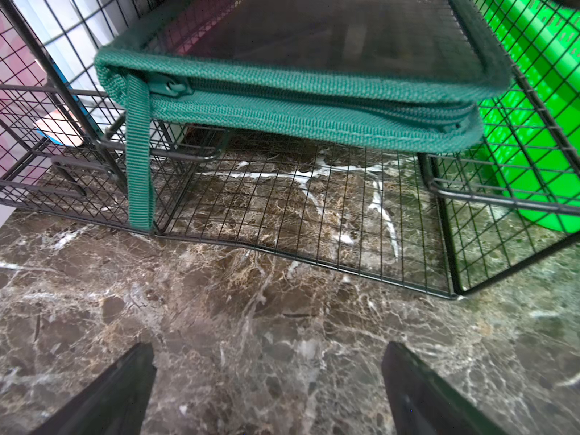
Is the green basket at pixel <541, 32> positioned to the left or right of the gripper in this frame?
(a) left
(b) right
(b) right
The green basket at pixel <541, 32>: how far in front of the fingers, along the direction the hand points?
(a) 15.9 centimetres
(b) 24.8 centimetres
(a) 15.9 centimetres
